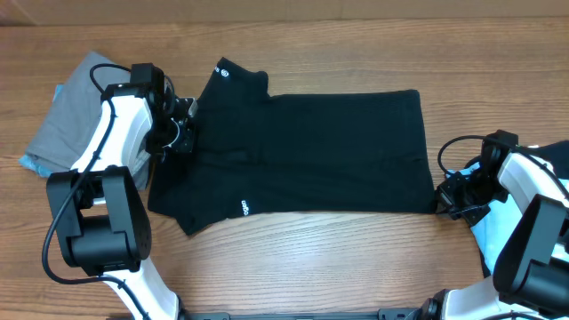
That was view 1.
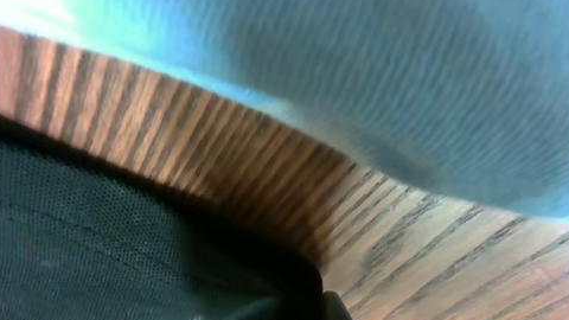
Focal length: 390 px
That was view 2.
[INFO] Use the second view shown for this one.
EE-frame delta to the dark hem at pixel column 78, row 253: 6 centimeters to the left, then 1 centimeter up, then 1 centimeter forward.
